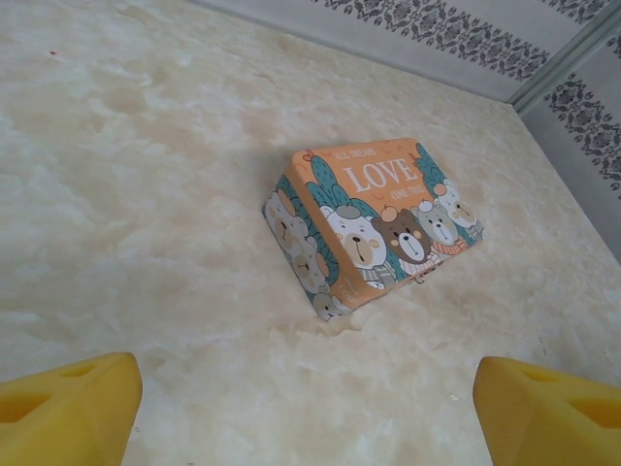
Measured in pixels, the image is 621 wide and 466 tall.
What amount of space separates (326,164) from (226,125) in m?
0.14

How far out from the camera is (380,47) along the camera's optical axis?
0.65 meters

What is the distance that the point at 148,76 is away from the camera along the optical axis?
1.255 ft

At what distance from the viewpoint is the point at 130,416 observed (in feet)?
0.30

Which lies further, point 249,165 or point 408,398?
point 249,165

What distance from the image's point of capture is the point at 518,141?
72.3 cm

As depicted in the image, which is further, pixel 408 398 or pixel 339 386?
pixel 408 398

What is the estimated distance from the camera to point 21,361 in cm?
21.8

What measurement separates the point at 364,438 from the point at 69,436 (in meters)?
0.26

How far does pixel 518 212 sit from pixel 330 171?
403 mm

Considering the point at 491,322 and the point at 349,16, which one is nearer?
the point at 491,322

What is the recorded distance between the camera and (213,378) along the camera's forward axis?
0.26m

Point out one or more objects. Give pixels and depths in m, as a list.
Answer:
- orange box (374, 222): 0.303 m

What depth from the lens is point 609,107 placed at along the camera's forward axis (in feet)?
2.34

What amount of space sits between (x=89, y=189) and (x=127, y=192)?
27 mm

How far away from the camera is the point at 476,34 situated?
0.69 m

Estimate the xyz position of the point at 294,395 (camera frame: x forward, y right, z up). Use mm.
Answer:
(277, -7, -116)

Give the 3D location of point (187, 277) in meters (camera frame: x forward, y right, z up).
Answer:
(0.290, -0.088, -0.031)
